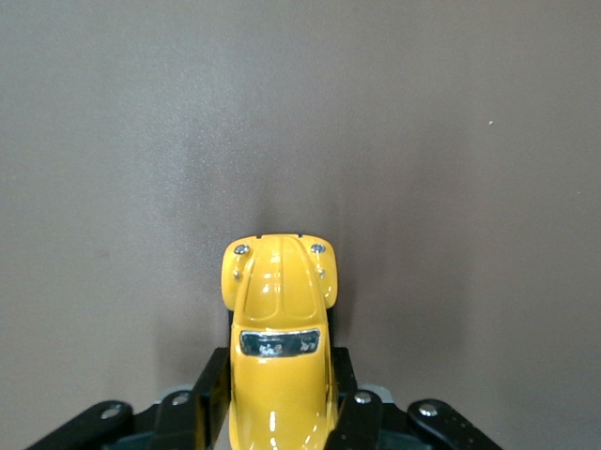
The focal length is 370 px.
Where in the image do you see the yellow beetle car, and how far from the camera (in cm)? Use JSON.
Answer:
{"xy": [280, 337], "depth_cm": 13.6}

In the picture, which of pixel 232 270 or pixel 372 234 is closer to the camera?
pixel 232 270

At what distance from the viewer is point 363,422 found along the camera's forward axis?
0.101m

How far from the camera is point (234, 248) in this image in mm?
147

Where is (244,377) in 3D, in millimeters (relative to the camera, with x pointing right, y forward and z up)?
(-22, 135, -55)

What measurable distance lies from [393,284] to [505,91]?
0.105m

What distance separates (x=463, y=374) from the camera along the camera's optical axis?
175 millimetres

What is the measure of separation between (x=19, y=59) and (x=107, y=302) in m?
0.109

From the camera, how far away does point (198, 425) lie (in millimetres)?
108

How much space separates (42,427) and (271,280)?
12.5 cm

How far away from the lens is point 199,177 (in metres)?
0.160

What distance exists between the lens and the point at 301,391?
0.443 ft

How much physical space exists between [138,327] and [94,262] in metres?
0.034

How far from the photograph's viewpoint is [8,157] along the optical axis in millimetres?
153

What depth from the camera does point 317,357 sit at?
13.8 cm

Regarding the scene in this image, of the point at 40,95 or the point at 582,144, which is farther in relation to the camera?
the point at 582,144

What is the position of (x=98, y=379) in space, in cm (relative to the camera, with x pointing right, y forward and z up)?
(-9.1, 16.1, -6.7)
